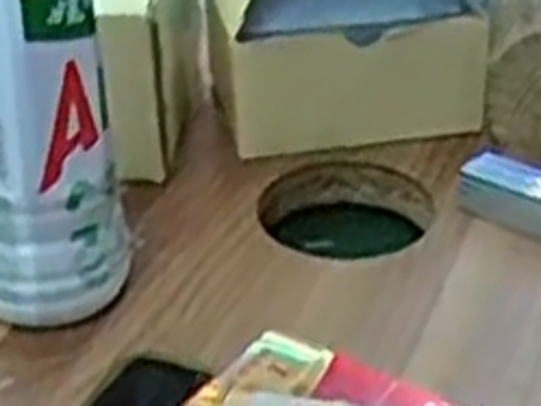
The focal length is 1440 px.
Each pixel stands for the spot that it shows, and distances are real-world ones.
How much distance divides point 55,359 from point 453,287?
16.5 centimetres

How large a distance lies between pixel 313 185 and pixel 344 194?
0.74 inches

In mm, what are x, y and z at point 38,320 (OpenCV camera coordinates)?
(-91, 46, 573)

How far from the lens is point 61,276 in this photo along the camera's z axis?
565 mm

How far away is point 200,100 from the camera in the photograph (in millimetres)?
726

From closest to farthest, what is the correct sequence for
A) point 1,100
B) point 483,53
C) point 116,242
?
point 1,100 → point 116,242 → point 483,53

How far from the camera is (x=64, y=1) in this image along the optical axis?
513mm

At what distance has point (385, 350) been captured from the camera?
0.579m

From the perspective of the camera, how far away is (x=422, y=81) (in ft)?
2.243

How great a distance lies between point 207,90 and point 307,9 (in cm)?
8.2

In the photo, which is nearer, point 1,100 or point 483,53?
point 1,100

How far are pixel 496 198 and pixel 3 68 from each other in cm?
22.9

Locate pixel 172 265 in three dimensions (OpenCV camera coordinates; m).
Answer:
(-0.041, 0.027, 0.614)

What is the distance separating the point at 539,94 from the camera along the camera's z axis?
67.2 centimetres

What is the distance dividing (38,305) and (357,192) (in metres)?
0.183

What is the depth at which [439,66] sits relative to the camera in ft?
2.220

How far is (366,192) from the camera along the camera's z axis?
0.685 m

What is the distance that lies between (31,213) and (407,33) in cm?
21.3

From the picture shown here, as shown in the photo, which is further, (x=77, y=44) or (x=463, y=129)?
(x=463, y=129)

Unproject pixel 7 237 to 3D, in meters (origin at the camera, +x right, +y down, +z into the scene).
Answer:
(-0.101, 0.013, 0.557)

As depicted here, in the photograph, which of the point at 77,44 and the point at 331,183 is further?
the point at 331,183

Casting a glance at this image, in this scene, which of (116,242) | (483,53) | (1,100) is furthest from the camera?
(483,53)

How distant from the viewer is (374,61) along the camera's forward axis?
67.9cm
